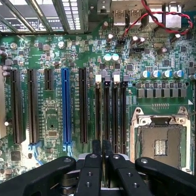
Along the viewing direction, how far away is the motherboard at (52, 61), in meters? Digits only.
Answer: 0.196
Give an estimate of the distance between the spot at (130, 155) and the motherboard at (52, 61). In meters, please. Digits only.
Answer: 0.152
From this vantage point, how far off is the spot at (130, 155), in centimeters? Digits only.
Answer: 20.4
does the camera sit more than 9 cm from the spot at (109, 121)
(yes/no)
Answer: yes
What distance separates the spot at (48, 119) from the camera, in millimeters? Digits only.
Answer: 198
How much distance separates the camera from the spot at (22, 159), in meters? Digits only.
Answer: 0.198
